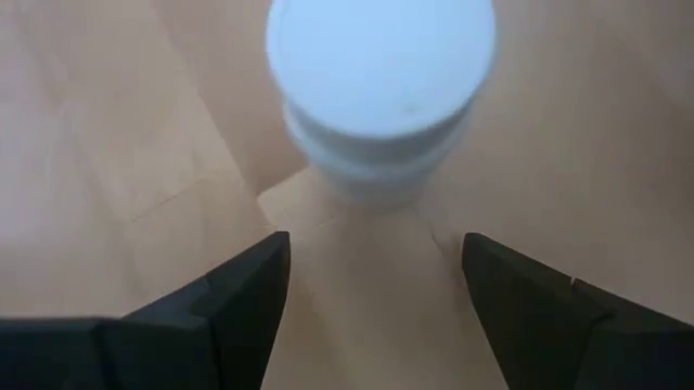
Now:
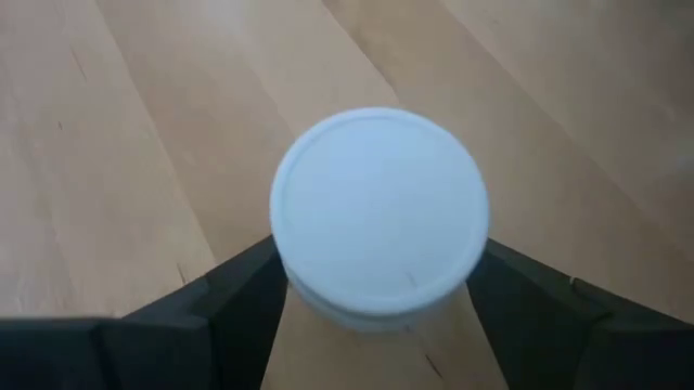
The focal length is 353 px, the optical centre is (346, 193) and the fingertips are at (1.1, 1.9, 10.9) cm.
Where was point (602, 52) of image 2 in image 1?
out of view
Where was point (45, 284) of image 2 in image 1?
[65, 174]
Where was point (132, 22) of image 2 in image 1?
out of view
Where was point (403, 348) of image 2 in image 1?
[409, 226]
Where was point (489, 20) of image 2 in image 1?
out of view
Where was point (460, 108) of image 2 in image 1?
out of view
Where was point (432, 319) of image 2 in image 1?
[434, 191]
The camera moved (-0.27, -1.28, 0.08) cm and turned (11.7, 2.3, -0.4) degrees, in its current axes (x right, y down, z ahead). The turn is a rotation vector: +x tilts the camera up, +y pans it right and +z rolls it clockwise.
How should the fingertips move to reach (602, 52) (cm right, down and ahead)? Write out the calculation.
In image 1: out of view, so can't triangulate
Depth: about 15.7 cm
Right of the camera: about 11.5 cm
Down from the camera: about -6.4 cm
Offset = (right, down, depth) - fingertips = (11.5, -6.4, 15.7) - (1.1, 1.9, 10.9) = (10.4, -8.3, 4.8) cm
Between the fingers? no
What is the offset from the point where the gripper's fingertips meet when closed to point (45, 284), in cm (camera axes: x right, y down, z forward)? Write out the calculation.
In image 1: (65, 174)
Lens distortion: small
Without the rotation = (65, 174) rotated by (-11.7, -2.3, 0.4) degrees = (38, 245)
Shift in y = 245 - 284 = -39 px
Pixels from centre = 245 - 193 = 52 px
Depth = (focal length * move down - pixels from centre * move ahead) / shift = (353 * (-1.28) - 52 * 0.08) / (-39) = (-451.84 - 4.16) / (-39) = -456 / (-39) = 11.7 cm
Right of the camera = (x - centre x) * depth / focal length = (45 - 346) * 11.7 / 353 = -10.0 cm
Down from the camera = (y - centre y) * depth / focal length = (284 - 193) * 11.7 / 353 = 3.0 cm
Offset = (right, down, depth) - fingertips = (-10.0, 3.0, 11.7) - (1.1, 1.9, 10.9) = (-11.1, 1.1, 0.8) cm
Between the fingers? no
